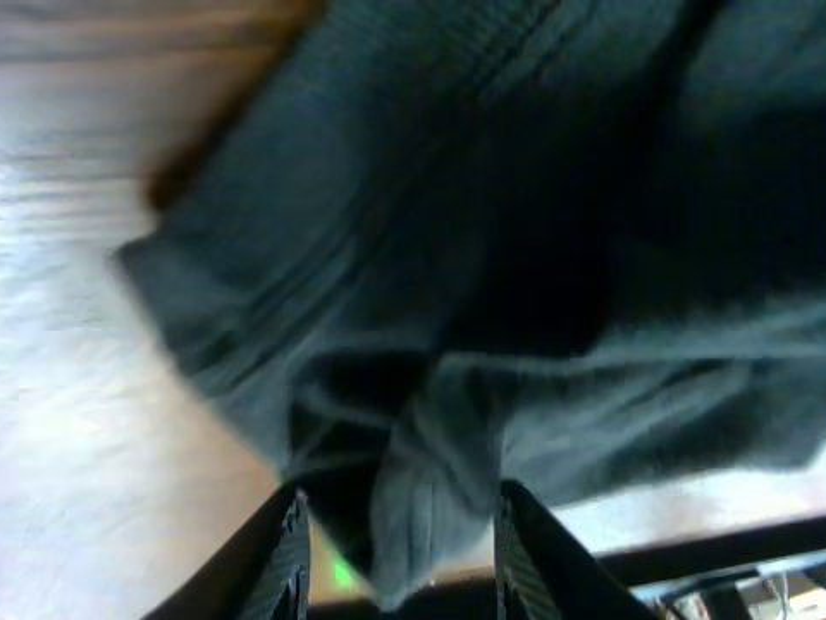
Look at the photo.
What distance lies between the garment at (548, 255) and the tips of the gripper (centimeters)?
5.1 centimeters
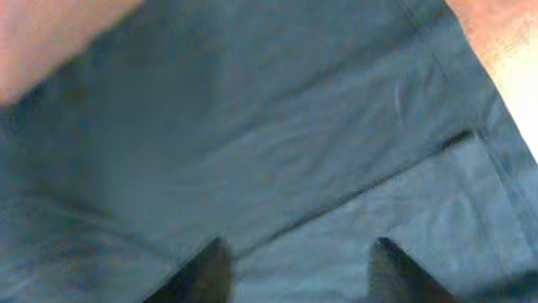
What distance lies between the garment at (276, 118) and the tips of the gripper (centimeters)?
21.3 centimeters
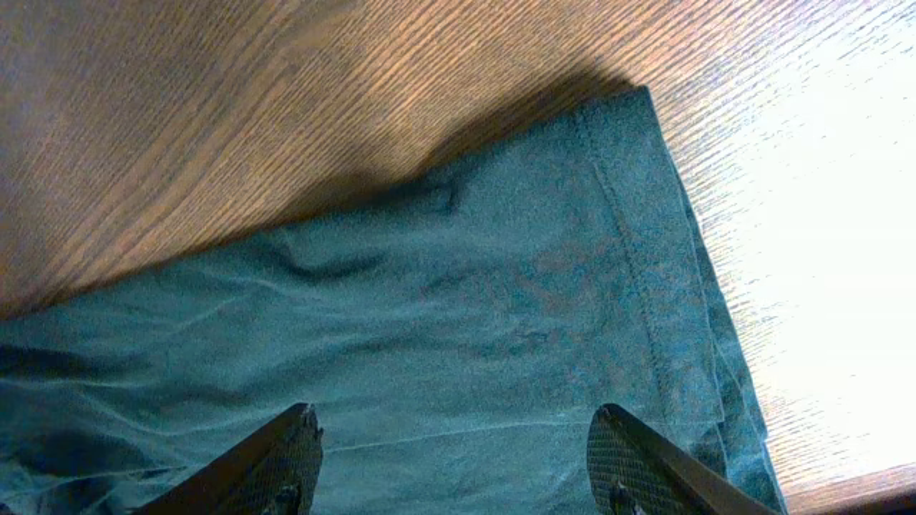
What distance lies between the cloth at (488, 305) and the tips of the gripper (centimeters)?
12.2 centimeters
